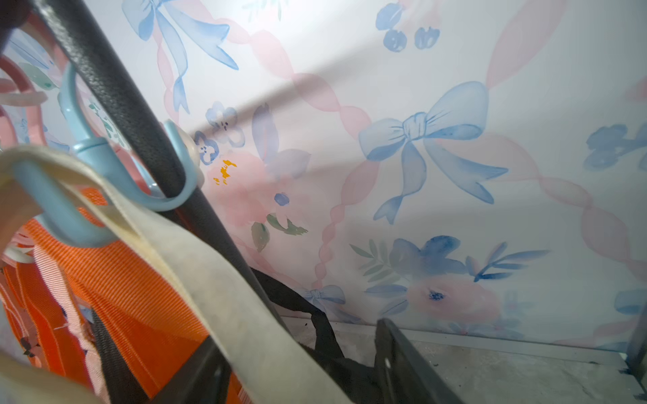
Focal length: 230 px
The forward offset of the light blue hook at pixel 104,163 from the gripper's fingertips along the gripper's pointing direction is 2.2 cm.
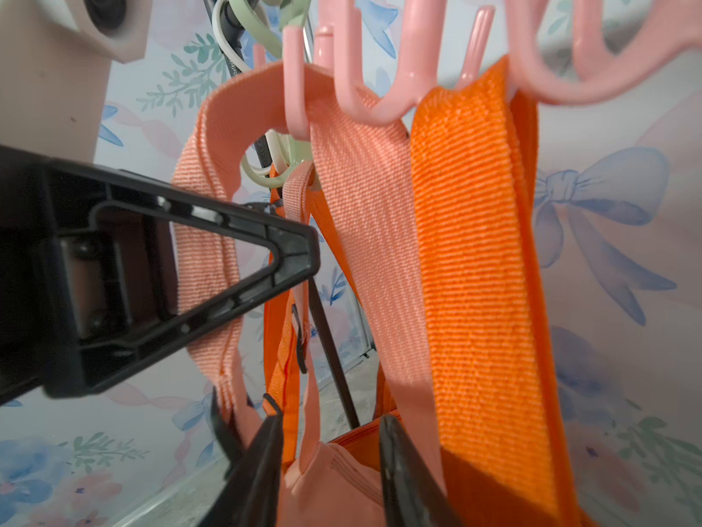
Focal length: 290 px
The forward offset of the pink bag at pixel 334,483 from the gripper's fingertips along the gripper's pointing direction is 10.3 cm.
